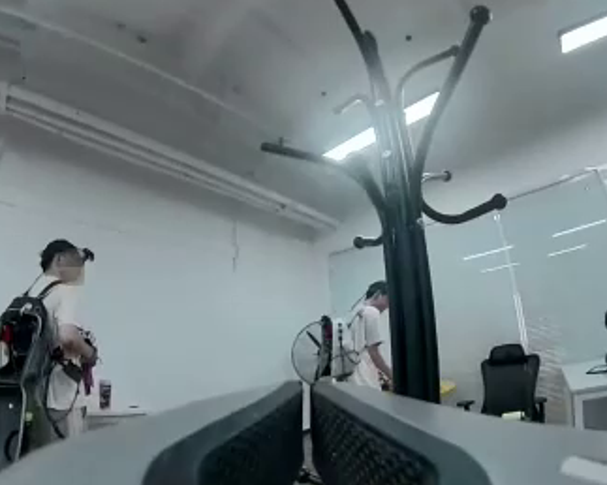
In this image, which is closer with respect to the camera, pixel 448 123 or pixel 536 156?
pixel 536 156

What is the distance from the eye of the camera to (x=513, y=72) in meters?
2.357

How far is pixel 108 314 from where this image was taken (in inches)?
82.40

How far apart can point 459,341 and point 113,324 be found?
3236mm

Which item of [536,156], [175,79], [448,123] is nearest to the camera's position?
[175,79]

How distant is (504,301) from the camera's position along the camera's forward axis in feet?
7.757

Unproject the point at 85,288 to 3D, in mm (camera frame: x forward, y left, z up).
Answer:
(2011, 1820, -382)

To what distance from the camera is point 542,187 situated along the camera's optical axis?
2.308m

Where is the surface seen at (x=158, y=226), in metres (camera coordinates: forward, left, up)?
(2.654, 1.448, 0.162)

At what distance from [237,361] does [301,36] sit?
3.392m

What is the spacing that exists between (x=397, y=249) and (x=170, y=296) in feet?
8.735

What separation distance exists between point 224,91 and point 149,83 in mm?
842

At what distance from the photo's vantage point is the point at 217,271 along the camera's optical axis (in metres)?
3.007

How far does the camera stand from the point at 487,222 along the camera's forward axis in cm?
265.2

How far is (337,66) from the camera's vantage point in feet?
8.918

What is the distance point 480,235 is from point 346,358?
6.384 ft

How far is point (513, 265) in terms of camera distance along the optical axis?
7.811 ft

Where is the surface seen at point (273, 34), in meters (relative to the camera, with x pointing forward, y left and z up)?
(2.373, 0.291, 2.009)

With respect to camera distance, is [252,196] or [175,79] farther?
[252,196]

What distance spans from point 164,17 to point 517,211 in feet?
12.759

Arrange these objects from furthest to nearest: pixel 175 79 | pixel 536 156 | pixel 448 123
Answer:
pixel 448 123 > pixel 536 156 > pixel 175 79

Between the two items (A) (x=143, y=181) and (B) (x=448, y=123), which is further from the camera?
(B) (x=448, y=123)

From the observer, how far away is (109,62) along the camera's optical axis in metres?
2.168
